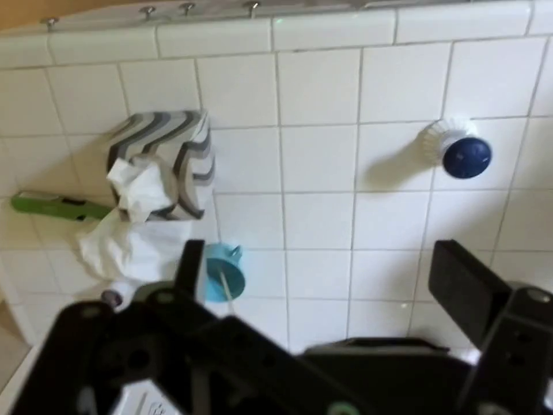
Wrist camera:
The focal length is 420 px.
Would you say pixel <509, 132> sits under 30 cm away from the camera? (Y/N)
N.
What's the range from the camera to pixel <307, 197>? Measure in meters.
0.675 m.
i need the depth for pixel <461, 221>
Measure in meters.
0.685 m.
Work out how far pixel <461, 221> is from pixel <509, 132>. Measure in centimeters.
14.7 cm.
